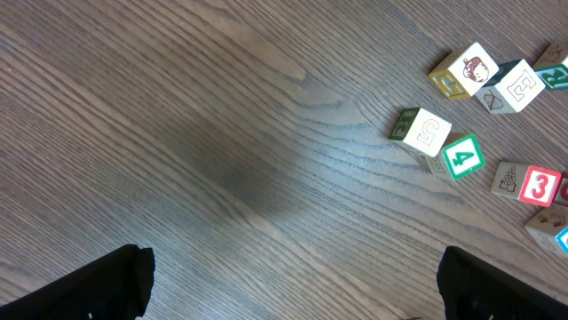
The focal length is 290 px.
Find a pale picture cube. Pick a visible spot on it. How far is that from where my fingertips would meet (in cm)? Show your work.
Where the fingertips would meet: pixel (281, 262), depth ≈ 9.5 cm
Pale picture cube: pixel (511, 89), depth ≈ 22.5 cm
Ahead = object depth - fingertip depth = 22.5 - 9.5 = 13.0 cm
Right of the fingertips ≈ 18.0 cm
Down from the fingertips ≈ -9.0 cm
Total distance = sqrt(ahead^2 + right^2 + down^2) = sqrt(13.0^2 + 18.0^2 + (-9.0)^2) = 24.0 cm
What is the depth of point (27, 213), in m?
0.245
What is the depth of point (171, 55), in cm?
23.7
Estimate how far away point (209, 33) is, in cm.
23.7
